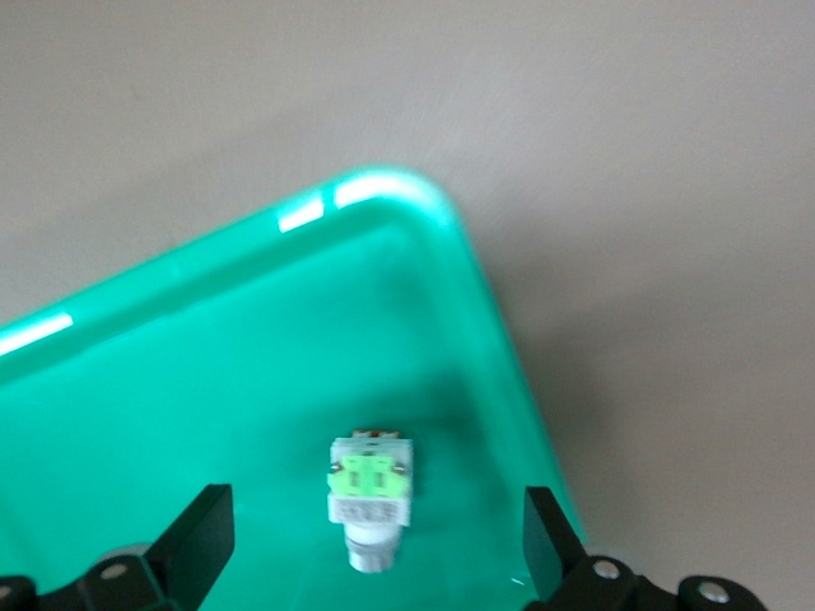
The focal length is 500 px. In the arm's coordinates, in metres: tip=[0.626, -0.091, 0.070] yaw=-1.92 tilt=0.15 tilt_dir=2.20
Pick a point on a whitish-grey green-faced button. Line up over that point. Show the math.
Whitish-grey green-faced button: at (372, 490)
Spot straight below the gripper: (405, 396)
Offset right in the picture: about -0.013 m
Offset up in the picture: about -0.035 m
Picture right, in the arm's axes = (cos(yaw), sin(yaw)) = (cos(-1.92), sin(-1.92)) = (-0.342, -0.940)
Picture up, in the arm's axes = (-sin(yaw), cos(yaw)) = (0.940, -0.342)
Move = offset right * picture right + offset up * picture up = -0.013 * (-0.342, -0.940) + (-0.035) * (0.940, -0.342) = (-0.028, 0.024) m
Target = tip + move = (0.626, -0.091) + (-0.028, 0.024) = (0.598, -0.067) m
Distance to move = sqrt((-0.028)^2 + 0.024^2) = 0.037 m
Lined up to begin with (within 0.02 m)? 0.037 >= 0.02, so no
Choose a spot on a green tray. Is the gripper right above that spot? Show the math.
Green tray: at (192, 369)
Spot straight below the gripper: (405, 396)
Offset right in the picture: about -0.110 m
Offset up in the picture: about 0.014 m
Picture right, in the arm's axes = (cos(yaw), sin(yaw)) = (cos(-1.92), sin(-1.92)) = (-0.342, -0.940)
Picture up, in the arm's axes = (-sin(yaw), cos(yaw)) = (0.940, -0.342)
Move = offset right * picture right + offset up * picture up = -0.110 * (-0.342, -0.940) + 0.014 * (0.940, -0.342) = (0.051, 0.099) m
Target = tip + move = (0.626, -0.091) + (0.051, 0.099) = (0.677, 0.008) m
Distance to move = sqrt(0.051^2 + 0.099^2) = 0.111 m
Lined up (within 0.02 m)? 0.111 >= 0.02, so no
